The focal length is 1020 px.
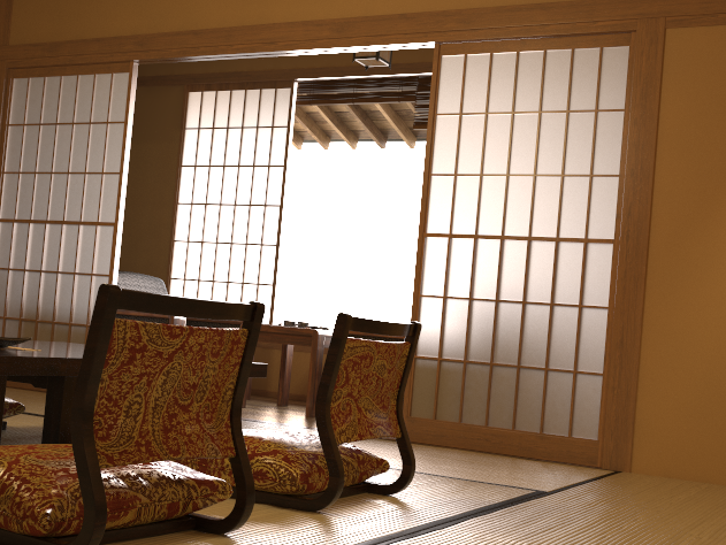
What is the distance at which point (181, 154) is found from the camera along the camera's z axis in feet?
25.7

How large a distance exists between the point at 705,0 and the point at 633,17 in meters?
0.31

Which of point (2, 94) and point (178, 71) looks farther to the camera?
point (178, 71)

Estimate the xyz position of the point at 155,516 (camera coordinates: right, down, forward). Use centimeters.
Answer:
(-46, 54, 226)

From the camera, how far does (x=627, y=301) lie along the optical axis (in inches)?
173

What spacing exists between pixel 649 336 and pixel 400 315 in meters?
9.29

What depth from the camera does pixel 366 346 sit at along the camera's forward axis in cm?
286

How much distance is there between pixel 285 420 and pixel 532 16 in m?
2.42

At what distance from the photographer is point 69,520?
2043 millimetres

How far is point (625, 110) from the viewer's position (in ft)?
14.9

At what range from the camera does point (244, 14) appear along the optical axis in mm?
5548

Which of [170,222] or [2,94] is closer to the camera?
[2,94]

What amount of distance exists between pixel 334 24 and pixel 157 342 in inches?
136

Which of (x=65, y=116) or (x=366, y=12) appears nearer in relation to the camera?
(x=366, y=12)

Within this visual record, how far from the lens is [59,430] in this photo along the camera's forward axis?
2981mm

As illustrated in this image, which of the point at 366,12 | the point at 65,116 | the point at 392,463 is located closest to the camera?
the point at 392,463

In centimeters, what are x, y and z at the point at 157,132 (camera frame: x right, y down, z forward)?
(-159, -108, 796)

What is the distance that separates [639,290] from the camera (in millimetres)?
4382

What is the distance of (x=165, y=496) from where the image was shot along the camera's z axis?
228cm

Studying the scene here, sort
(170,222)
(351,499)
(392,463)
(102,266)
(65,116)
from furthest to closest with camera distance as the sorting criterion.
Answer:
(65,116) > (102,266) > (170,222) > (392,463) > (351,499)

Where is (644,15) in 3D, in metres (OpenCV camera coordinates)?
(1.24, -1.13, 4.48)

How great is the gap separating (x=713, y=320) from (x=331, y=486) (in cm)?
220

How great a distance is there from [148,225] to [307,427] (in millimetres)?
3269
